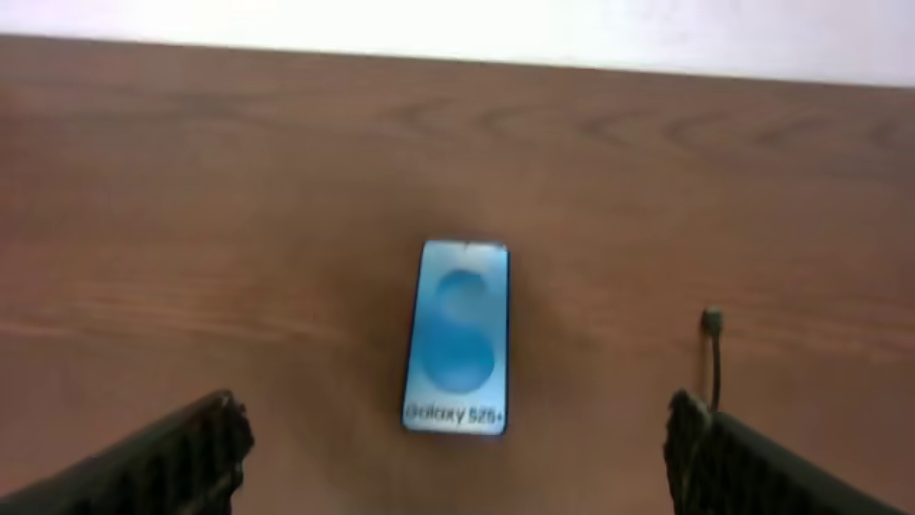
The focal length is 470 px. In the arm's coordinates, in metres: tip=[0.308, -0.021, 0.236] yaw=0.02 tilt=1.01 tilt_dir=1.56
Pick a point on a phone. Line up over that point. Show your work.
Phone: at (461, 336)
Spot straight below the gripper: (435, 502)
Offset right in the picture ≈ 0.014 m
Offset up in the picture ≈ 0.111 m
Picture right, in the arm's axes = (cos(yaw), sin(yaw)) = (cos(0.02), sin(0.02)) = (1.000, 0.020)
Picture up, in the arm's axes = (-sin(yaw), cos(yaw)) = (-0.020, 1.000)
Move = offset right × picture right + offset up × picture up = 0.014 × (1.000, 0.020) + 0.111 × (-0.020, 1.000) = (0.012, 0.111) m
Target = tip + move = (0.308, -0.021) + (0.012, 0.111) = (0.320, 0.090) m
Distance to move = √(0.012² + 0.111²) = 0.112 m
Lined up to begin with (within 0.02 m)? 0.112 ≥ 0.02, so no
